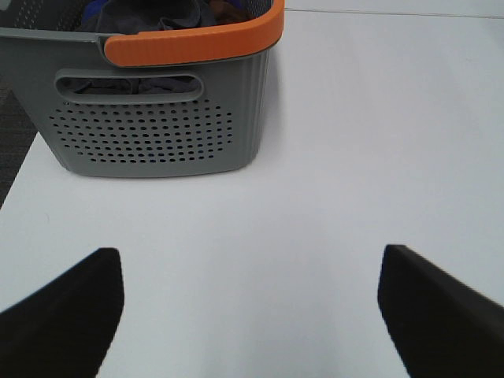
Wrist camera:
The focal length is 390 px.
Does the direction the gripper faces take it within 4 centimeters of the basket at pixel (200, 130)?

no

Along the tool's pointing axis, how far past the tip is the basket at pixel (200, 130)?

It's 267 millimeters.

